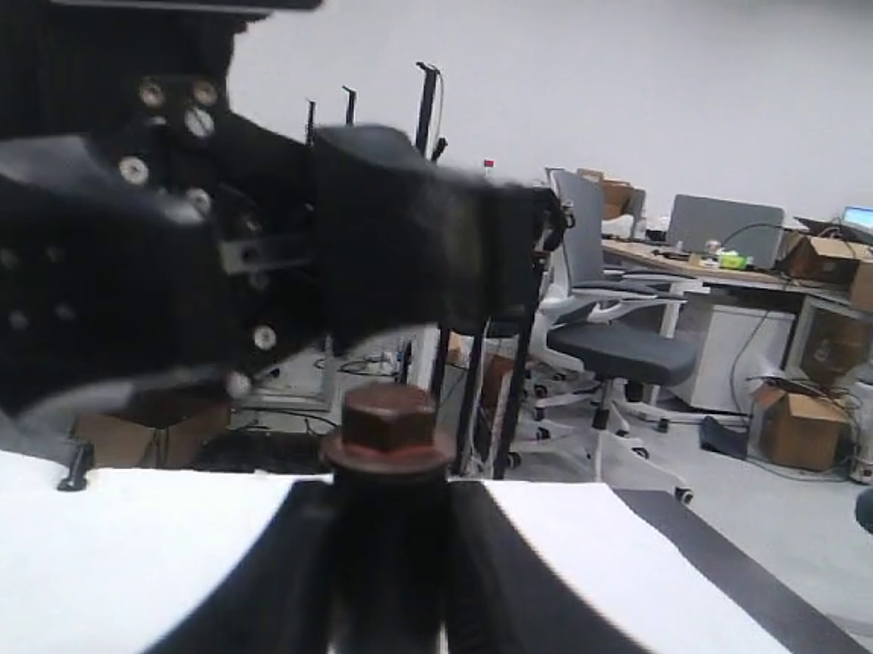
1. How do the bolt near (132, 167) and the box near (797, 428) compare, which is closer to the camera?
The bolt.
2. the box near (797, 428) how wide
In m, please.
0.377 m.
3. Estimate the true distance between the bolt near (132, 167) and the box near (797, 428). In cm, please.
353.0 cm.
